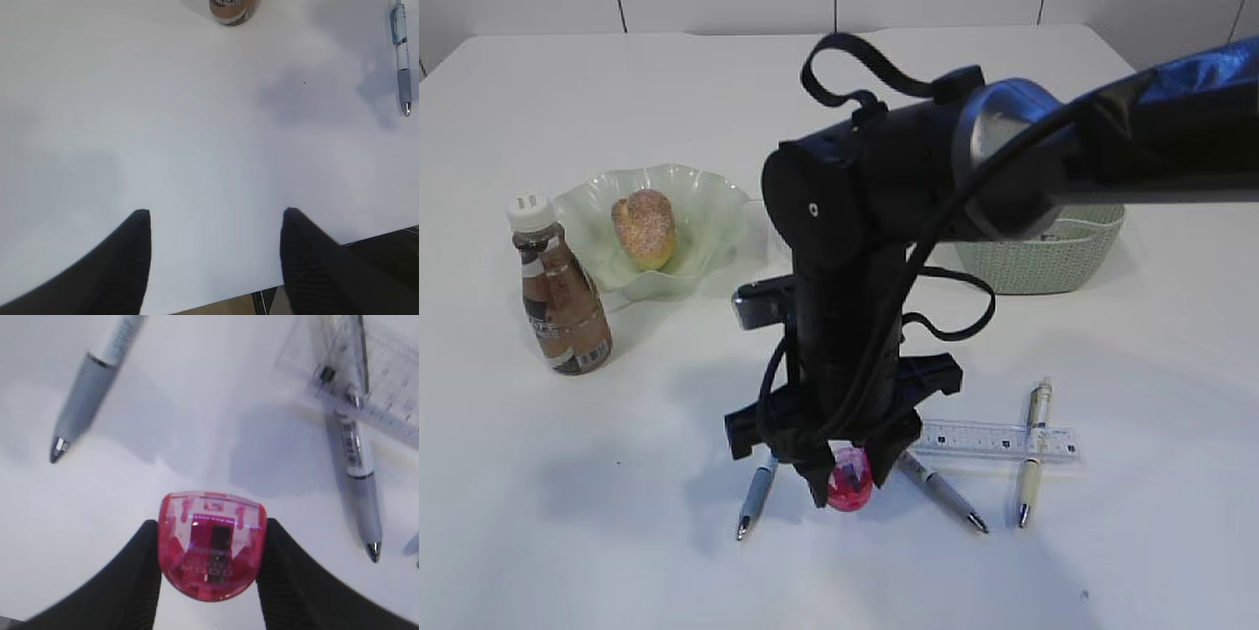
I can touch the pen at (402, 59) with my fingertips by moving 0.222 meters to the right, 0.032 meters up and 0.295 meters forward.
